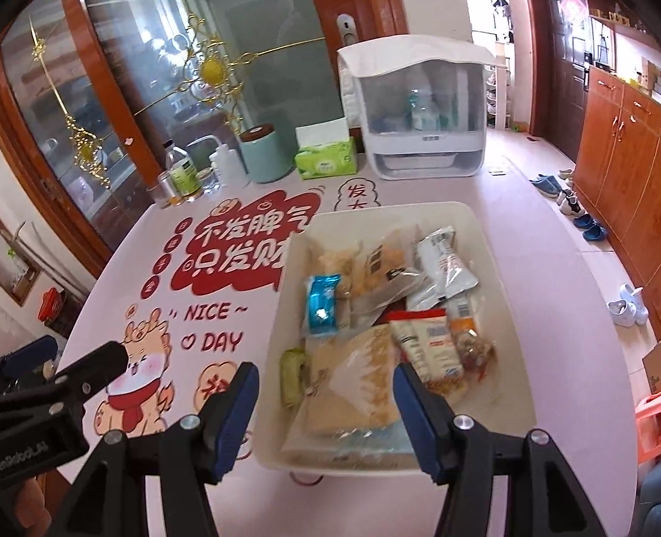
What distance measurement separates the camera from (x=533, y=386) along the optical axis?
9.43 inches

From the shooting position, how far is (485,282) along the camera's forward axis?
0.289 metres

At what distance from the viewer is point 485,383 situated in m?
0.246

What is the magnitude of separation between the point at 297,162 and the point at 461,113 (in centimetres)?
36.8

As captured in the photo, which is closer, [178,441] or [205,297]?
[178,441]

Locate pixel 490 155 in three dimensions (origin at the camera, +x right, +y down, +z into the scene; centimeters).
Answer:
(40.2, -29.4, 57.8)

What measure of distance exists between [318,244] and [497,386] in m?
0.305

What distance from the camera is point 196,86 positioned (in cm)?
56.3

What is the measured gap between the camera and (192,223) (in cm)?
63.5

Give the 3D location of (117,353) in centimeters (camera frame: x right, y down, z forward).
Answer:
(-11.5, 4.3, 11.2)

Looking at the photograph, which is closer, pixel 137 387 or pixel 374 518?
pixel 374 518

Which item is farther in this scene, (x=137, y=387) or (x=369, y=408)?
(x=137, y=387)

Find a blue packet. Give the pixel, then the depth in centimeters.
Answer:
(322, 304), 32.9 centimeters

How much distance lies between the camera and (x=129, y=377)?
0.361m

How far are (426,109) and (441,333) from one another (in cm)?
41.6

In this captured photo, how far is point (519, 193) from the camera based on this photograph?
466 millimetres

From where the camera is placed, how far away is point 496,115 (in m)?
2.274

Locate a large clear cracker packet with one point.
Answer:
(351, 382)

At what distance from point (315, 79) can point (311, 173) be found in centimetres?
25.6
